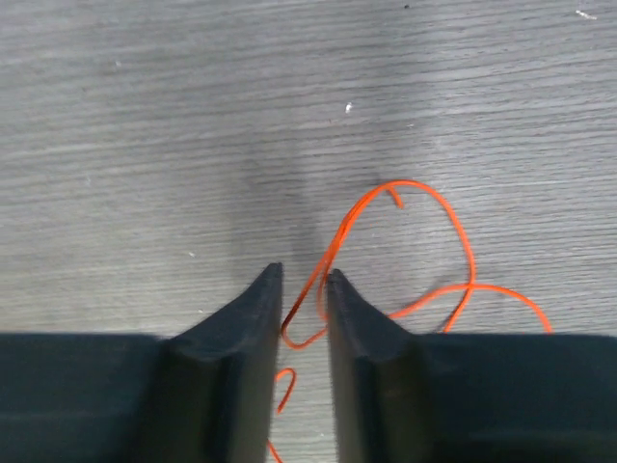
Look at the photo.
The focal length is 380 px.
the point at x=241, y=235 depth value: 16.4 cm.
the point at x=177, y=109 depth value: 15.2 cm.
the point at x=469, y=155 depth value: 15.5 cm.
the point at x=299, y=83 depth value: 14.9 cm.
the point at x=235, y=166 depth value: 15.7 cm.
